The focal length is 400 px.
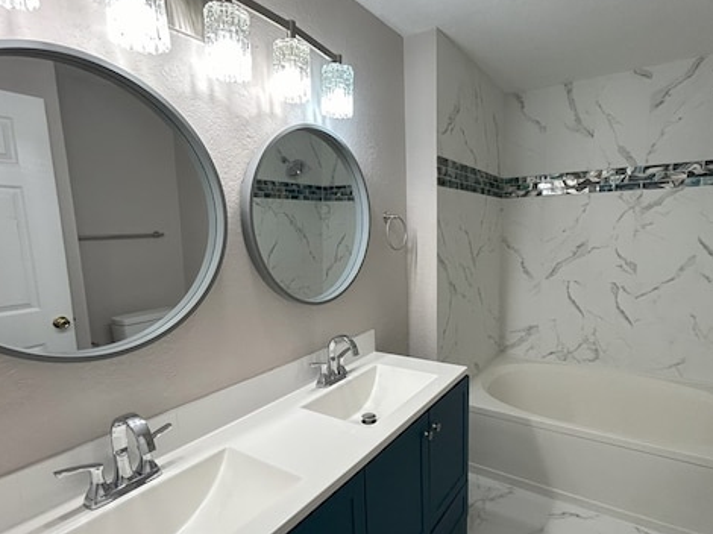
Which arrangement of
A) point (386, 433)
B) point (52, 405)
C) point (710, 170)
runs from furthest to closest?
point (710, 170), point (386, 433), point (52, 405)

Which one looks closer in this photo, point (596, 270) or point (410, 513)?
point (410, 513)

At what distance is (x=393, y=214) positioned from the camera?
197cm

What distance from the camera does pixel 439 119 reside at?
2009 mm

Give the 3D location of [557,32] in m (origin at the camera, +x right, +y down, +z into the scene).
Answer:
(0.98, -1.12, 1.96)

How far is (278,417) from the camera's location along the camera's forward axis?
1257 millimetres

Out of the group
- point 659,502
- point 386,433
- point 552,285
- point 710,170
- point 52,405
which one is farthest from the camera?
point 552,285

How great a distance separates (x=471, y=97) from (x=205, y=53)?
1.61 metres

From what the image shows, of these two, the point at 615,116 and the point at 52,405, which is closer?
the point at 52,405

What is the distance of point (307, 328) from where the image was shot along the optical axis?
59.7 inches

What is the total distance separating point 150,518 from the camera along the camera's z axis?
35.9 inches

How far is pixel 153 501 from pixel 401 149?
171 cm

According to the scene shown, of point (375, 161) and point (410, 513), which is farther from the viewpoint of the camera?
point (375, 161)

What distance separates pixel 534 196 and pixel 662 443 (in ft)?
5.48

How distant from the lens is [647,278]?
2.42 m

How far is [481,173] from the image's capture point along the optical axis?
2.52m

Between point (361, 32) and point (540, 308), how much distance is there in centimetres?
208

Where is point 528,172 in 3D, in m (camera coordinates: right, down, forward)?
(1.21, -0.65, 2.78)

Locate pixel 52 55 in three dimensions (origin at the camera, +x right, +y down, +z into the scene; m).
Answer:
(-0.62, -0.43, 0.91)

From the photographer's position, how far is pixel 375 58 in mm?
1862

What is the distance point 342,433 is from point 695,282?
7.84ft

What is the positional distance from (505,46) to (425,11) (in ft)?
1.87

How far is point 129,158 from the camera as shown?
1065mm
